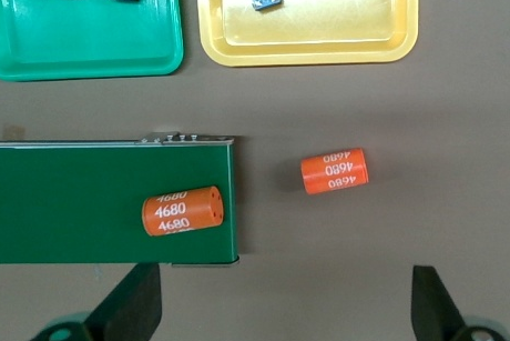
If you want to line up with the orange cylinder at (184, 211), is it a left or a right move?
left
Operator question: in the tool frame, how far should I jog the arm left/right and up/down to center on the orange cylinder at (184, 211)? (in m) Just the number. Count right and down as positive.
(-0.142, 0.085)
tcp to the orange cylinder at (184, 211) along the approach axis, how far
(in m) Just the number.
0.327
